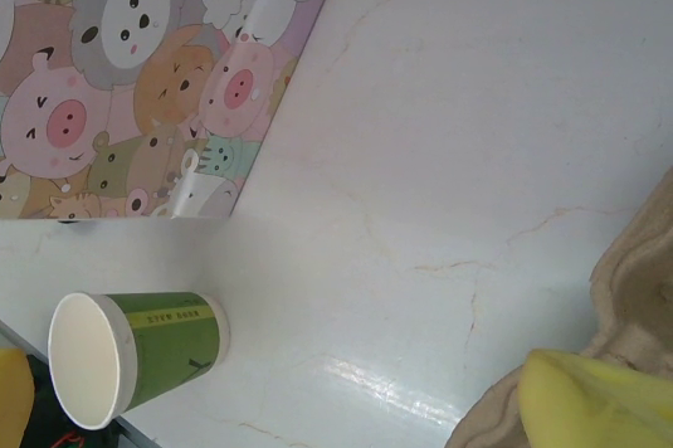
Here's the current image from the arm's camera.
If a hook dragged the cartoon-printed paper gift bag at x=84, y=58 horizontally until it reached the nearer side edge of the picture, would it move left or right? Left
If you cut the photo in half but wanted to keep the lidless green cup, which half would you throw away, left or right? Right
